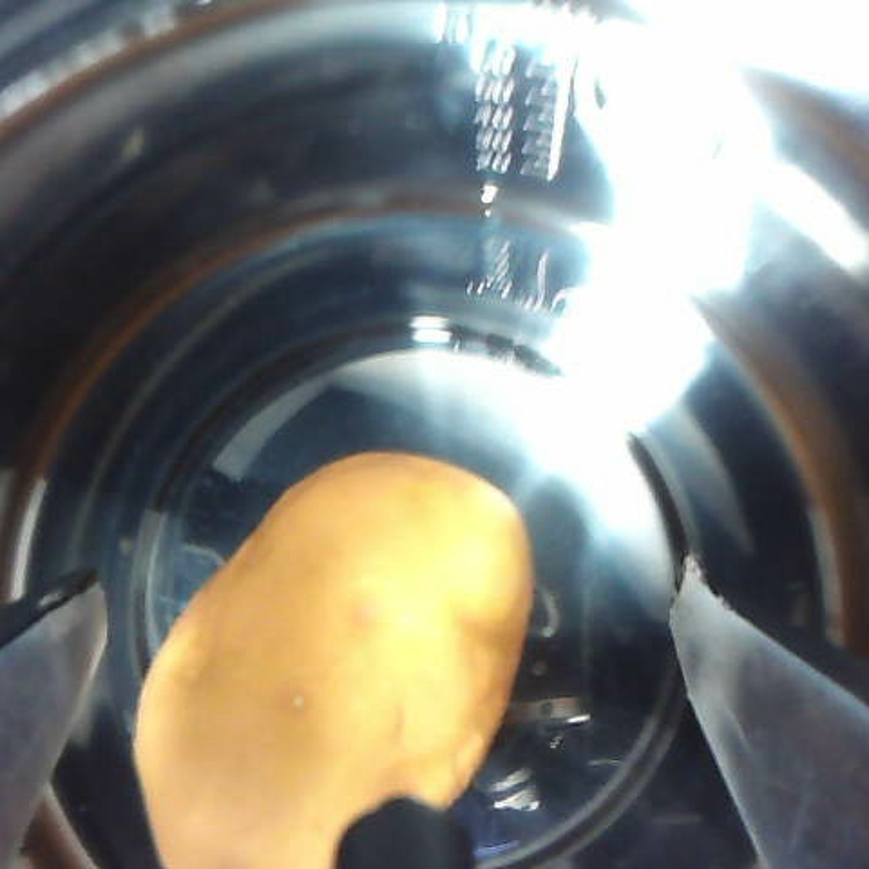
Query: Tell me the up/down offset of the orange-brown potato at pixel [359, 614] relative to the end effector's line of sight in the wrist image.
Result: down 0.002 meters
